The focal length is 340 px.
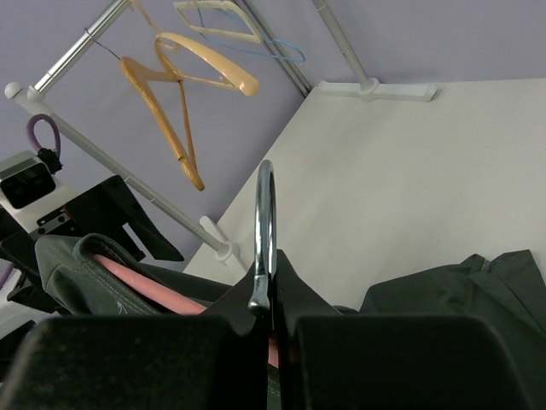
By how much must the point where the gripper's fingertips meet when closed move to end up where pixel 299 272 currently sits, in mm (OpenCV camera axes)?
(48, 111, 532)

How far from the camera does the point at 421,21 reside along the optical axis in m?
0.624

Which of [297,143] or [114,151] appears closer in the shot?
[114,151]

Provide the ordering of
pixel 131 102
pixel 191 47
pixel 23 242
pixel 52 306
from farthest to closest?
1. pixel 131 102
2. pixel 191 47
3. pixel 52 306
4. pixel 23 242

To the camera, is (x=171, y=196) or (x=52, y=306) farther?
(x=171, y=196)

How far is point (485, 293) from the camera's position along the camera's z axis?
449 mm

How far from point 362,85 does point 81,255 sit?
80.4 cm

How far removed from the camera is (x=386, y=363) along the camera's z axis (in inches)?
1.21

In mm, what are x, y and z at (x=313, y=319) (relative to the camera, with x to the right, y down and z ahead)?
(4, 11, 34)

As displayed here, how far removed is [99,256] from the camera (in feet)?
0.598

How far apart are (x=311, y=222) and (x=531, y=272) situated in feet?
1.313

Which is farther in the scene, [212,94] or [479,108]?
[212,94]

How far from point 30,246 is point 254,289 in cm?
29.3

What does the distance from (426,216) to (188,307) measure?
520mm

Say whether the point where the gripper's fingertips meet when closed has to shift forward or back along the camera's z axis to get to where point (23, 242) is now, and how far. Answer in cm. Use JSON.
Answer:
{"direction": "forward", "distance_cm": 14.4}

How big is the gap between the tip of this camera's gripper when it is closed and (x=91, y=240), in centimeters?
10.8

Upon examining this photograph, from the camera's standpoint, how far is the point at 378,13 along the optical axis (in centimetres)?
66.3

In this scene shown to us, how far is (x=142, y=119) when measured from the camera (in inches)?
31.63

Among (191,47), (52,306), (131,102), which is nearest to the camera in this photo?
(52,306)

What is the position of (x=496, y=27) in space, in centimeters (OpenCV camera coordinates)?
(36.9, -30.3, 55.4)

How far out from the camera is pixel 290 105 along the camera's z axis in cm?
105.1

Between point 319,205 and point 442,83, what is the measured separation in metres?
0.376

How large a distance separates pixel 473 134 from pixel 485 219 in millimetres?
185

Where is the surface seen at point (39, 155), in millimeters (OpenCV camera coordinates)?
(-229, -51, 319)

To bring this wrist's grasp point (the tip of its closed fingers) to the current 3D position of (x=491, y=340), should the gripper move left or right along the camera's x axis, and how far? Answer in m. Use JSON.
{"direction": "right", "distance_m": 0.023}

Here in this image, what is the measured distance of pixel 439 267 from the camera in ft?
1.667

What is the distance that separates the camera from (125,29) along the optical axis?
731 millimetres
